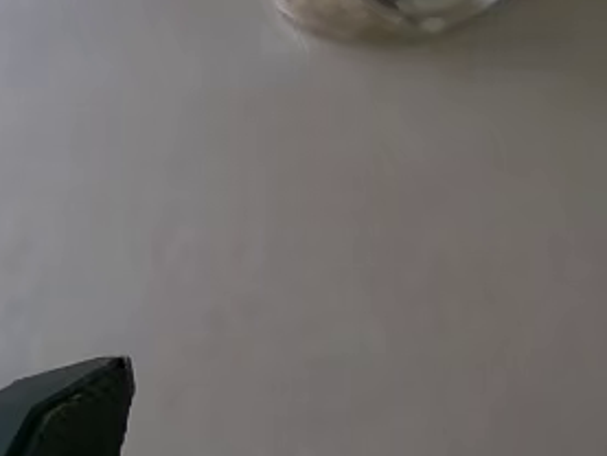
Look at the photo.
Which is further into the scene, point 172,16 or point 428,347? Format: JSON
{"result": "point 172,16"}
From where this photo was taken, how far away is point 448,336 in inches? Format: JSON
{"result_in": 5}
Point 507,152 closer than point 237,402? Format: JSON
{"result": false}
